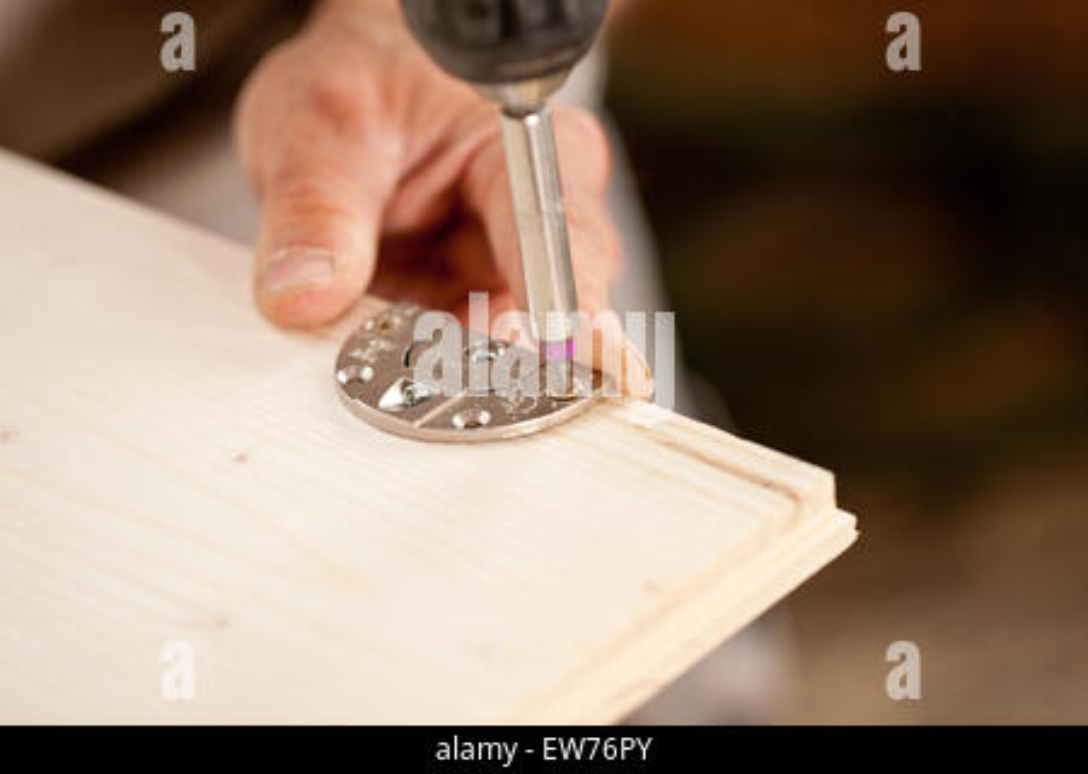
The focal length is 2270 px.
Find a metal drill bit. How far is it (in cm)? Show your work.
Pixel: (542, 240)
Edges: (525, 112), (564, 395)
Size in pixels = √((564 − 525)² + (395 − 112)²) = 286 px
Physical size ≈ 6.3 cm
Depth = focal length × physical size ÷ size in pixels = 2270 × 6.3 ÷ 286 = 50.0 cm
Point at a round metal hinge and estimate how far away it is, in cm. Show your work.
Pixel: (455, 385)
Edges: (337, 361), (591, 405)
Size in pixels = √((591 − 337)² + (405 − 361)²) = 258 px
Physical size ≈ 6.1 cm
Depth = focal length × physical size ÷ size in pixels = 2270 × 6.1 ÷ 258 = 53.7 cm
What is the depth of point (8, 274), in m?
0.609
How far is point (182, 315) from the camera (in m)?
0.585
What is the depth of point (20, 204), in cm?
64.8
